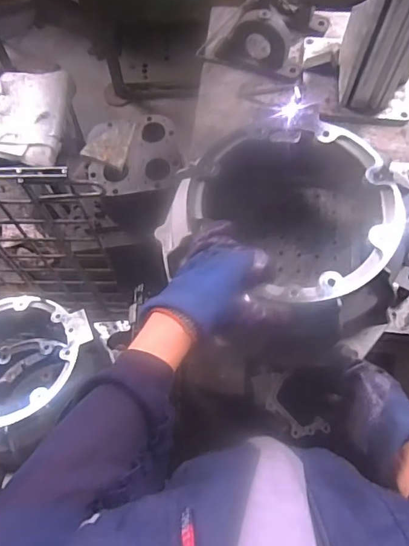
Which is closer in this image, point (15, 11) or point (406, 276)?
point (406, 276)

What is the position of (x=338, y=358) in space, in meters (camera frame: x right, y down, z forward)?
(0.157, 0.101, 0.563)

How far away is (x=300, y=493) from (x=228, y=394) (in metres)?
0.978

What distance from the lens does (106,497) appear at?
32.9cm

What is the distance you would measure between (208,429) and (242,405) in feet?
0.346

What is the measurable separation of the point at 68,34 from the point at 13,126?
78.1 centimetres

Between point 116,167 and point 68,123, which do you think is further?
point 68,123

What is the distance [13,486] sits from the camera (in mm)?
327

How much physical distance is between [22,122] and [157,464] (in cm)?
116.3

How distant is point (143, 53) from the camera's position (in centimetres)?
168.4

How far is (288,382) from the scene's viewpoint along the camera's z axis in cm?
107.6

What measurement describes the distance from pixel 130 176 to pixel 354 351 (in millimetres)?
701

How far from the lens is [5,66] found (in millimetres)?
1711

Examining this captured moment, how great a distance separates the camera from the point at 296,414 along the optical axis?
1.059 m

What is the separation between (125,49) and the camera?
1653 millimetres

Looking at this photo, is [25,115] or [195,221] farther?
[25,115]

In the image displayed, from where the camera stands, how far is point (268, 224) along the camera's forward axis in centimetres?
66.6

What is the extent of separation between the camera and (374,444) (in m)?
0.503

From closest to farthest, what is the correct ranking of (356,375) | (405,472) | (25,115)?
(405,472) → (356,375) → (25,115)

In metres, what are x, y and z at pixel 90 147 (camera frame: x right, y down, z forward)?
(-0.273, -0.303, 1.109)

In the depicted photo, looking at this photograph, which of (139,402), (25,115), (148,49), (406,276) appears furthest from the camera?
(148,49)

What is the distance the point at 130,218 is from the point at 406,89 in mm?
705

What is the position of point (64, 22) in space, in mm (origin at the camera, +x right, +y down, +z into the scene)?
(-561, -1004, 1837)
